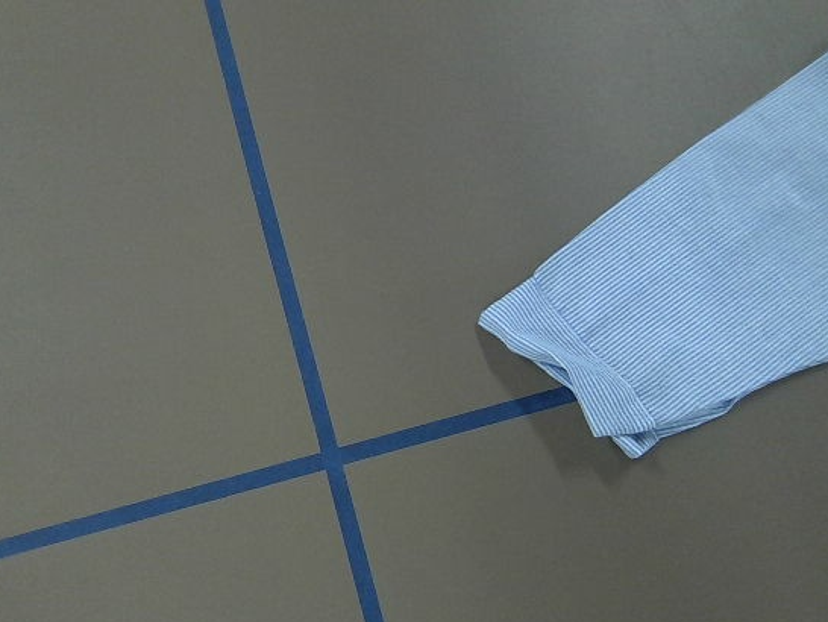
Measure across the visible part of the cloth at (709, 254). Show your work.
Real span ≈ 13.4 cm
Opposite edges: (653, 177), (794, 371)
Span in pixels = √((794 − 653)² + (371 − 177)²) = 240 px
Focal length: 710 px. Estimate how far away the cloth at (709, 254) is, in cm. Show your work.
Depth = focal length × real span ÷ span in pixels = 710 × 13.4 ÷ 240 = 39.6 cm
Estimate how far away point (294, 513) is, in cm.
38.5
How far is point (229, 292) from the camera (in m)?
0.406
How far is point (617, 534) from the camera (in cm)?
38.0
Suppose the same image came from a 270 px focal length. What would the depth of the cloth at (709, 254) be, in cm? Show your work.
Depth = focal length × real span ÷ span in pixels = 270 × 13.4 ÷ 240 = 15.1 cm
